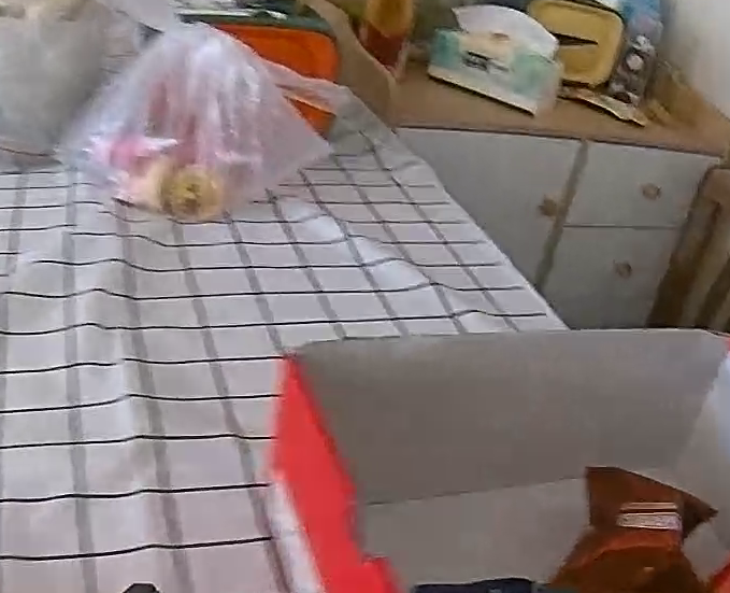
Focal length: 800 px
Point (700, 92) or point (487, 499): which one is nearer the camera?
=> point (487, 499)
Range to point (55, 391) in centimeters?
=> 46.3
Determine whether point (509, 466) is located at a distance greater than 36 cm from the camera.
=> yep
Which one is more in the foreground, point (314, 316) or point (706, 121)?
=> point (314, 316)
